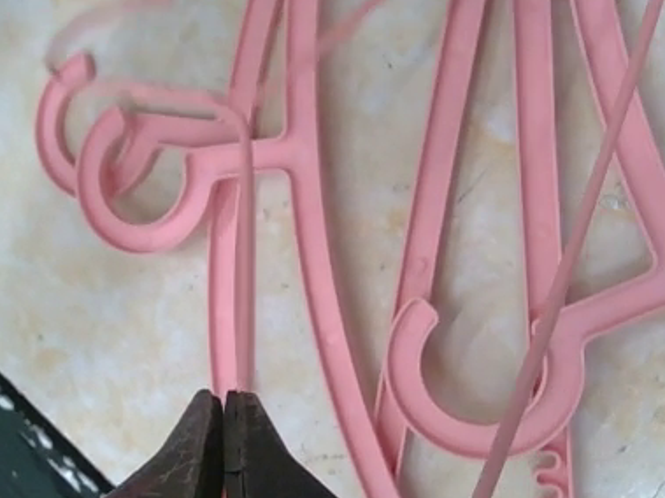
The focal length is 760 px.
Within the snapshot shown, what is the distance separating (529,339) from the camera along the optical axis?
1.089ft

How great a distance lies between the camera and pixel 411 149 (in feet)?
1.14

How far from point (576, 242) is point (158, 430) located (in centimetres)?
22.4

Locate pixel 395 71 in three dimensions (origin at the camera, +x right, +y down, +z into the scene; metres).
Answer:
(0.027, -0.079, 0.348)

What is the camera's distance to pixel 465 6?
0.33 metres

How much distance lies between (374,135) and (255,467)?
26.6 cm

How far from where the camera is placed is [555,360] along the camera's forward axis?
328 millimetres

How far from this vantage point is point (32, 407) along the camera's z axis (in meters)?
0.42

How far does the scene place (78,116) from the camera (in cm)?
40.0

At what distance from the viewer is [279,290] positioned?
0.37 metres

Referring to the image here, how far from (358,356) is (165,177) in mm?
133

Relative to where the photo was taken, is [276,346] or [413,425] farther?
[276,346]

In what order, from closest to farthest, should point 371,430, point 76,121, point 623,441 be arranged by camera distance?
point 623,441, point 371,430, point 76,121

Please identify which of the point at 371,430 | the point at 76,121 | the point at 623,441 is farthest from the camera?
the point at 76,121

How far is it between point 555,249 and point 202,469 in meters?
0.26

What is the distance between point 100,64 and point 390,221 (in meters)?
0.18

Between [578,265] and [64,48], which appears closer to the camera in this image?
[578,265]

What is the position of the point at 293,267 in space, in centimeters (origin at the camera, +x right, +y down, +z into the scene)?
(-1.9, 0.9, 36.4)

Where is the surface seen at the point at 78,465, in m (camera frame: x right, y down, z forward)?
(-0.143, 0.121, 0.405)

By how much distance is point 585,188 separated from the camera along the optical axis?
325 millimetres

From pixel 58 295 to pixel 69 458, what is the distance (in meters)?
0.09

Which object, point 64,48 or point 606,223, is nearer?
point 606,223

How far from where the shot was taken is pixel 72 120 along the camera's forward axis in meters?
0.40
